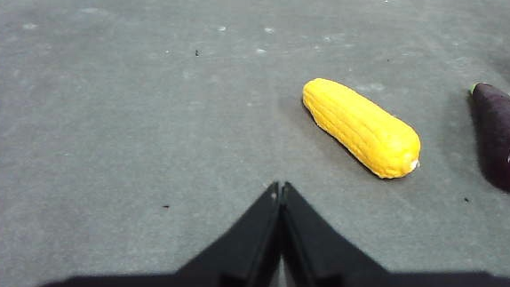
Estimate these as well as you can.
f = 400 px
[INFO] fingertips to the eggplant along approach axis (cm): 18
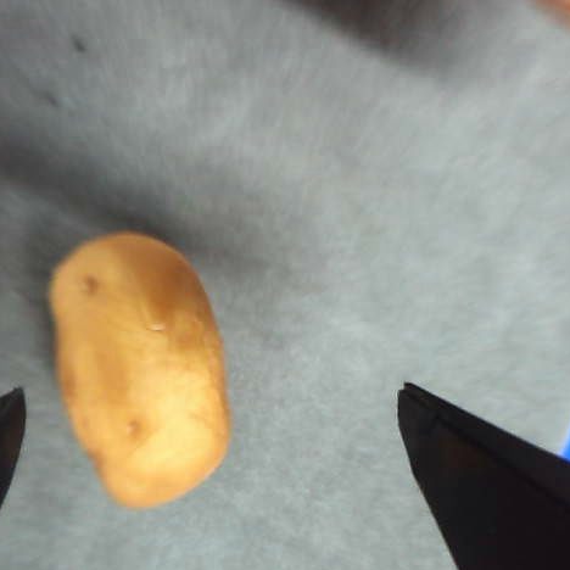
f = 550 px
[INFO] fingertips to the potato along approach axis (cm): 4
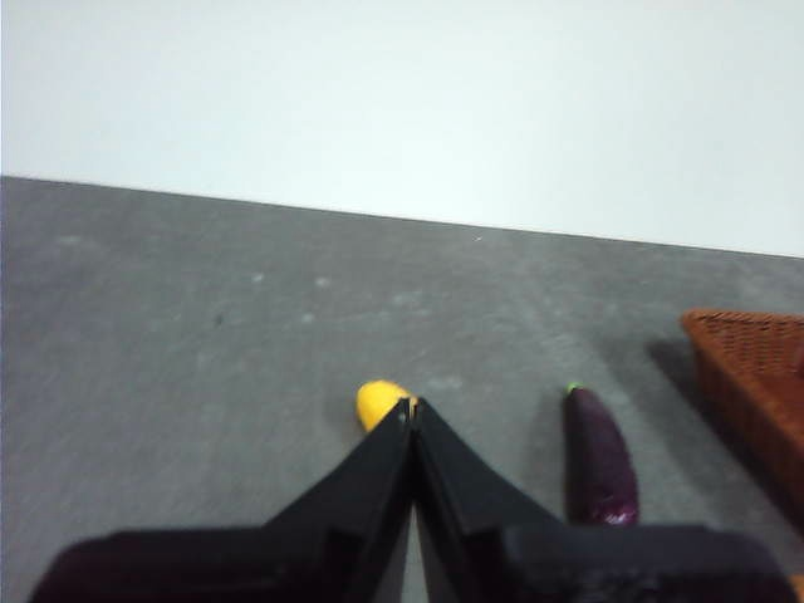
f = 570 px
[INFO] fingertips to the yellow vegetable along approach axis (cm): 24
